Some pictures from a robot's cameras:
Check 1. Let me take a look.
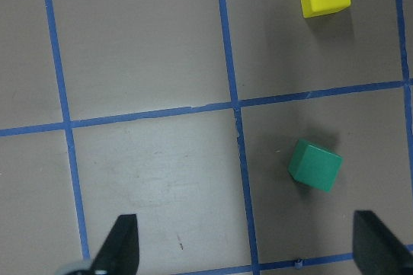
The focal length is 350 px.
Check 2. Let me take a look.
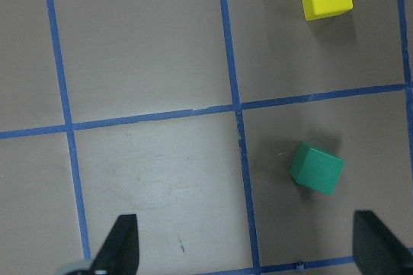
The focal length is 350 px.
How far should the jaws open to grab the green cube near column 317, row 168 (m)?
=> around 0.064 m
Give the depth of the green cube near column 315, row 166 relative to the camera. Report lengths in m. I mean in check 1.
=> around 0.452 m
